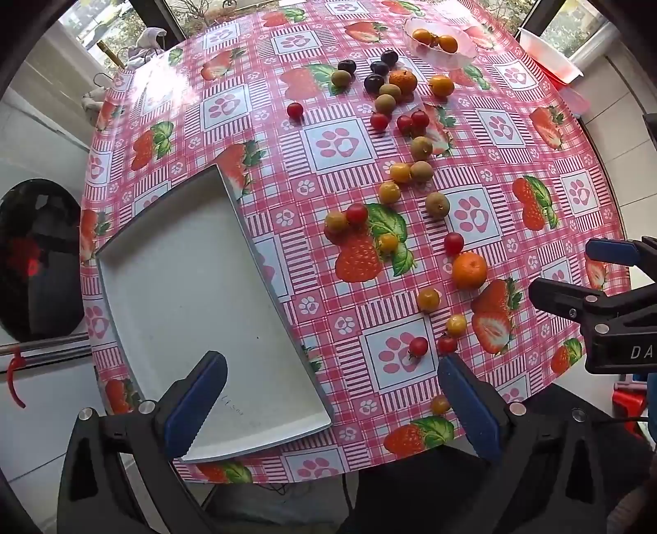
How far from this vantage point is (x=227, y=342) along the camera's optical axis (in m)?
0.249

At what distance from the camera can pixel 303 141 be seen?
0.869 ft

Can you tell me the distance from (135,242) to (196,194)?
0.366ft

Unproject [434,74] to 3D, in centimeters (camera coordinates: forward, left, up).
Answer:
(27.0, -15.9, 31.8)

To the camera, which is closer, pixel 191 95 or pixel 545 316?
pixel 545 316

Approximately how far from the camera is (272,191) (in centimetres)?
26.1

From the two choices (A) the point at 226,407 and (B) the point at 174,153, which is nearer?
(A) the point at 226,407

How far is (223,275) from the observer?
25.4 cm

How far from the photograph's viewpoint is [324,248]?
25.7 centimetres

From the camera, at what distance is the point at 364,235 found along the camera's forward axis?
0.257m

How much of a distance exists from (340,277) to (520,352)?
0.247 metres

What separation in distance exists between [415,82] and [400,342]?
32.5 cm

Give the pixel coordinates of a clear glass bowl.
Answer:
(442, 41)

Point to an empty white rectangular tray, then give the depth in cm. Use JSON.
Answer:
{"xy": [184, 304], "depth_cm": 25.2}

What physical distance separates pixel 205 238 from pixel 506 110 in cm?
47.9

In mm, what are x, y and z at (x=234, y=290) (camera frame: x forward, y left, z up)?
(253, 101, -11)

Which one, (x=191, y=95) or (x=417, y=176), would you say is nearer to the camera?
(x=417, y=176)

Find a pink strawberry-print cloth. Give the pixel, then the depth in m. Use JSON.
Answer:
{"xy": [485, 136], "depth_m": 0.261}

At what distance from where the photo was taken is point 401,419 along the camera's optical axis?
0.245 m

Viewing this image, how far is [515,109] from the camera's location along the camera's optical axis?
0.263 m
